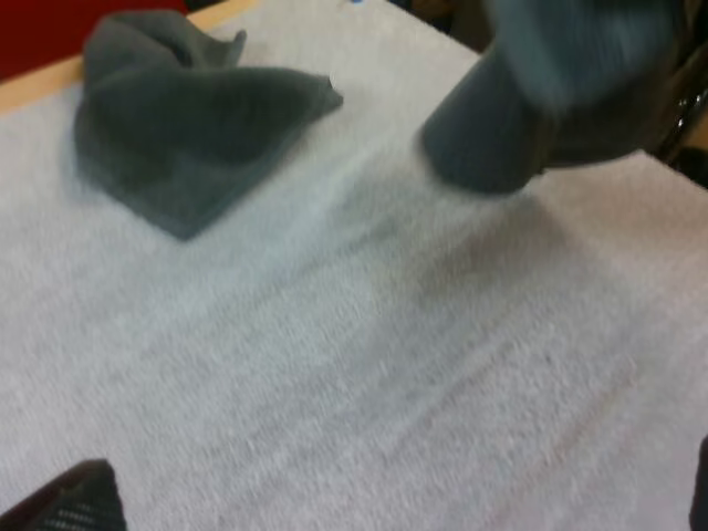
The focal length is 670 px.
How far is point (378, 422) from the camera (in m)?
0.440
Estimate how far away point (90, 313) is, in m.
0.461
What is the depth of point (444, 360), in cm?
47.4
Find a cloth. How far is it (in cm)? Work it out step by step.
Pixel: (180, 129)
Opposite edges: (84, 56), (271, 169)
Apparent span = sqrt((271 - 84)^2 + (169 - 56)^2) = 218 px
Actual span: about 17.8 cm
Depth = focal length * actual span / apparent span = 670 * 17.8 / 218 = 54.7 cm
